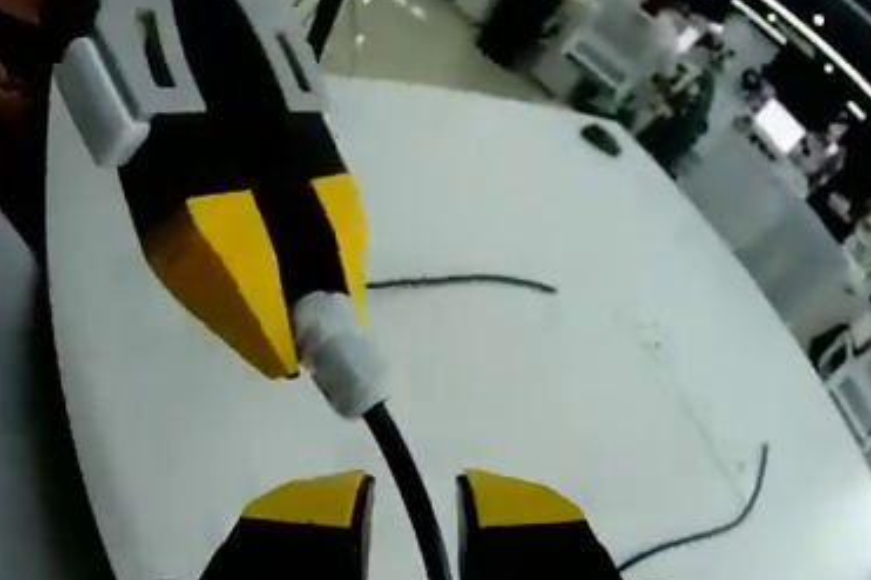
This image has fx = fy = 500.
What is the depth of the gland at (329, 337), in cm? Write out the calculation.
Physical size ≈ 3.2 cm
Edges: (308, 297), (368, 411)
Size in the image = √((368 - 308)² + (411 - 297)²) = 129 px
Depth = focal length · physical size / size in the image = 500 · 3.2 / 129 = 12.4 cm
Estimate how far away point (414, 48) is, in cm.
302.3
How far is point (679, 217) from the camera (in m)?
0.91
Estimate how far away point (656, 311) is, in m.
0.61
